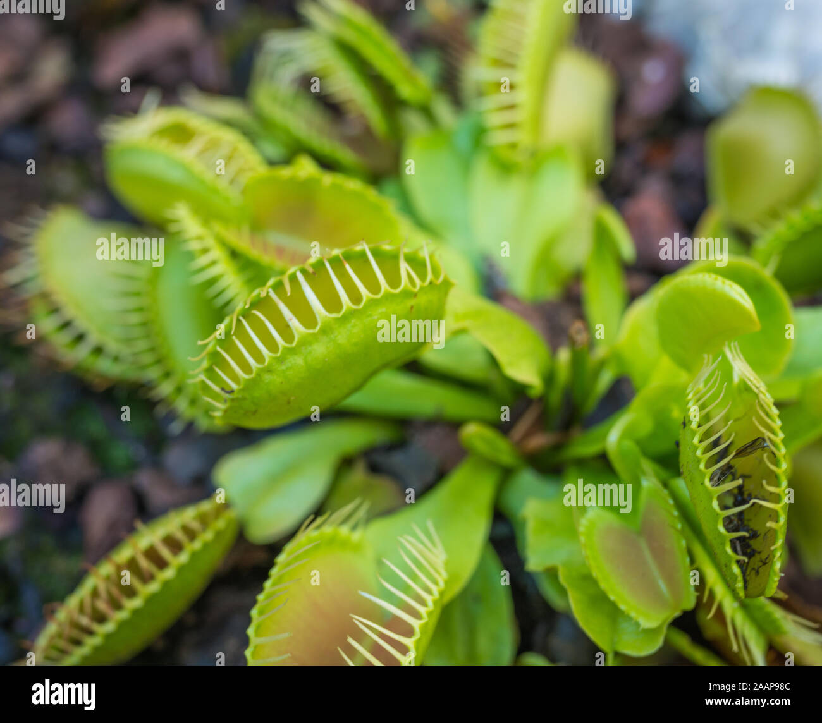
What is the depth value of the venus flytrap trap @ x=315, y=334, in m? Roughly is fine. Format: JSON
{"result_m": 0.09}
